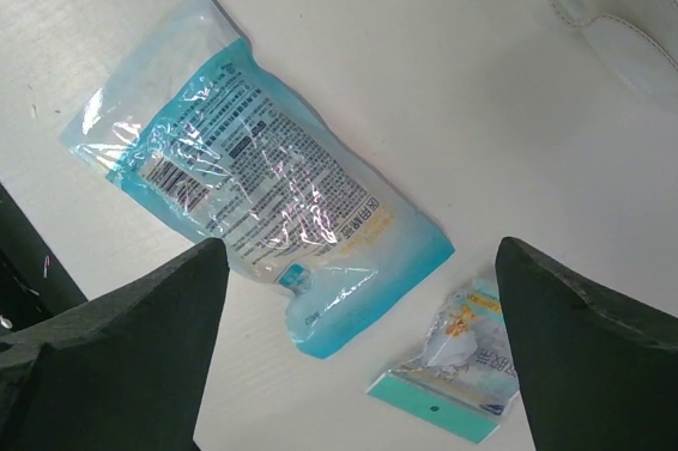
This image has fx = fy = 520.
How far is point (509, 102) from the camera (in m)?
0.248
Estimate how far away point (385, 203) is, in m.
0.249
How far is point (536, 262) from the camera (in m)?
0.118
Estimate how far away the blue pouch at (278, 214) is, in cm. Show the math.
True span: about 17.2 cm
Endpoints: (125, 58), (380, 317)
Span in the image = sqrt((380 - 125)^2 + (317 - 58)^2) = 363 px
Distance = focal length * true span / span in the image = 520 * 17.2 / 363 = 24.6 cm
